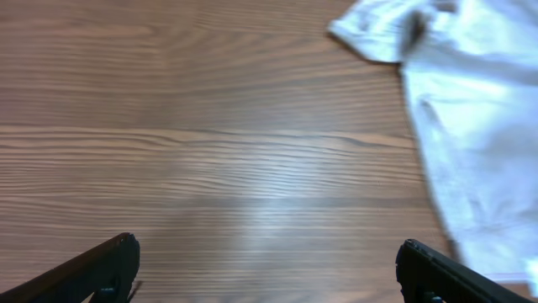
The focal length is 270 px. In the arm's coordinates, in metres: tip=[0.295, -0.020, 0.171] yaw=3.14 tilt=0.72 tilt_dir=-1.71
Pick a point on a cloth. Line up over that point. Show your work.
Cloth: at (462, 42)
Where the gripper would land: (246, 232)
Error right in the picture ~ 0.280 m
Error up in the picture ~ 0.242 m
Picture right, in the arm's axes = (cos(yaw), sin(yaw)) = (cos(3.14), sin(3.14)) = (-1.000, 0.002)
Picture up, in the arm's axes = (-sin(yaw), cos(yaw)) = (-0.002, -1.000)
Move = error right * picture right + error up * picture up = 0.280 * (-1.000, 0.002) + 0.242 * (-0.002, -1.000) = (-0.280, -0.241) m
New position = tip + move = (0.295, -0.020) + (-0.280, -0.241) = (0.015, -0.261) m
Distance to move = sqrt((-0.280)**2 + (-0.241)**2) = 0.369 m
Lined up already (within 0.02 m)? 0.369 >= 0.02, so no
